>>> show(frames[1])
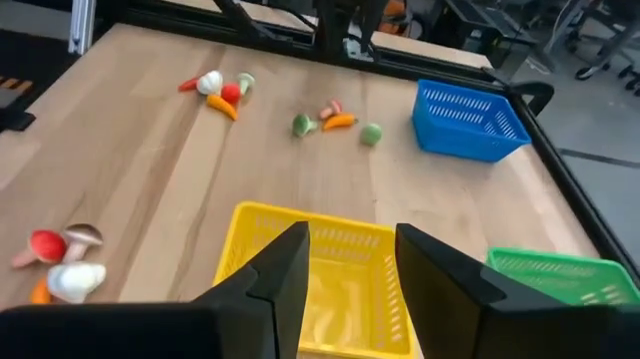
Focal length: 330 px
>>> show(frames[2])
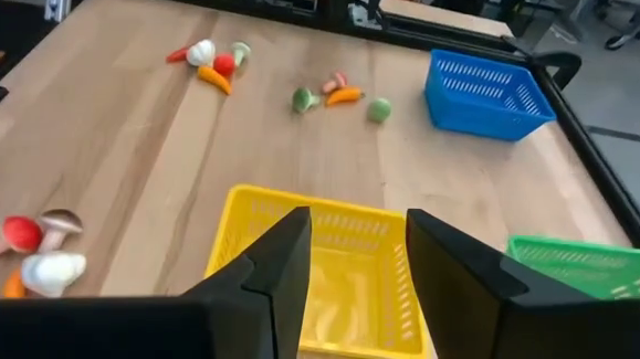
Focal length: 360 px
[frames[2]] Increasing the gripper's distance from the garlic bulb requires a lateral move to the right.
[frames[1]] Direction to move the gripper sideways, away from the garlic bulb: right.
